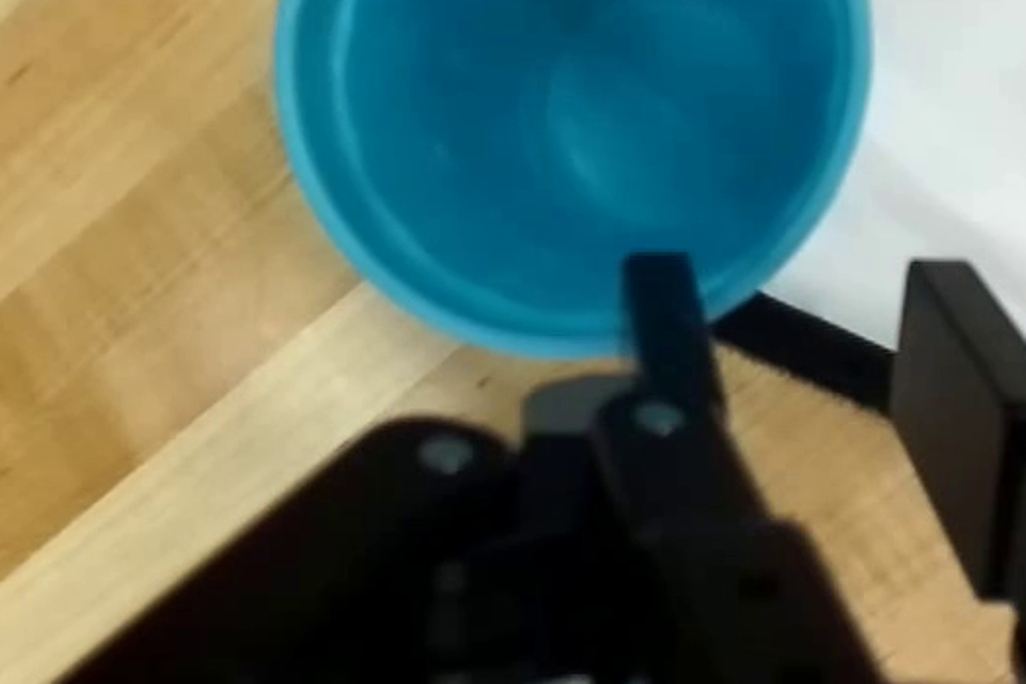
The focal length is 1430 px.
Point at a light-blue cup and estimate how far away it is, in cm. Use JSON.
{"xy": [573, 51], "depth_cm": 25.4}
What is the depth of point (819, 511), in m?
0.318
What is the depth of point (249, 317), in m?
0.335
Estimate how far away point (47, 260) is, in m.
0.342
